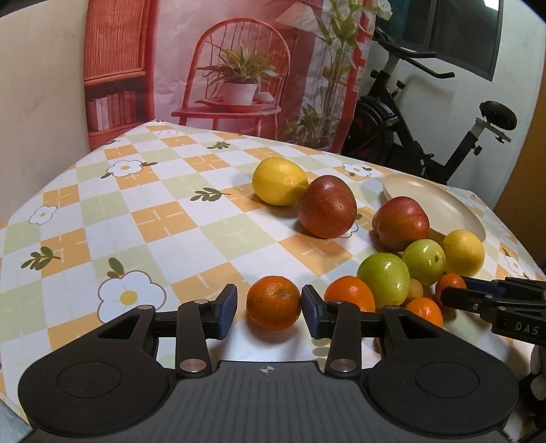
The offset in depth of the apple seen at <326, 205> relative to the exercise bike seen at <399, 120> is -92.0 centimetres.
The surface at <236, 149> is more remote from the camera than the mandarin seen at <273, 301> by 29.0 centimetres.
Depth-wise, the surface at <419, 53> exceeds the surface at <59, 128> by 14.4 centimetres.
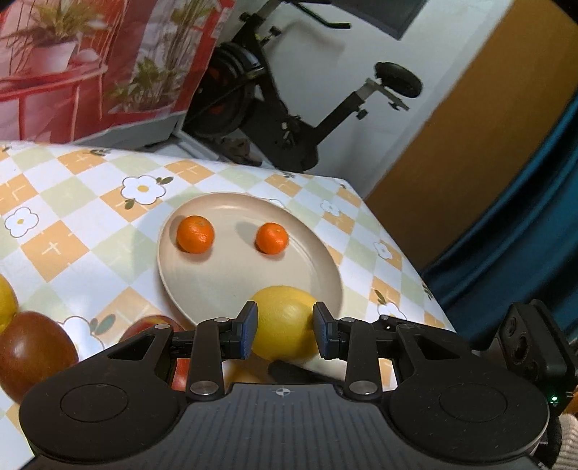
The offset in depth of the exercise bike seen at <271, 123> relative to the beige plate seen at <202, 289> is 88.8 centimetres.
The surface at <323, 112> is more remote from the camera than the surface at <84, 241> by 104.4 centimetres.
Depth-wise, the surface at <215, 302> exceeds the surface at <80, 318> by 7.1 centimetres.
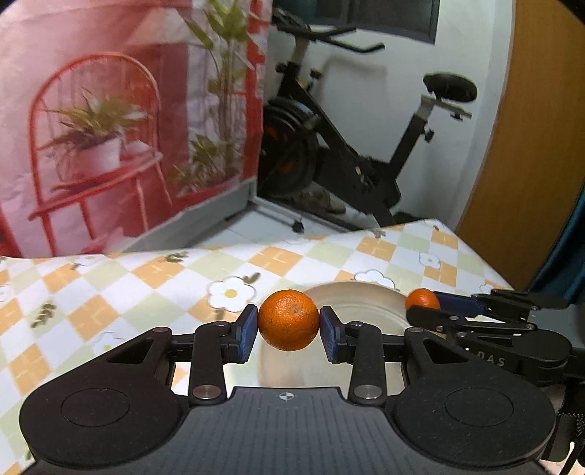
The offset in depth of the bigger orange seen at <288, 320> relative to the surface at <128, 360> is 6.6 centimetres.
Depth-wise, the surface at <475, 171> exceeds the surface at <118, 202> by 33.5 centimetres.
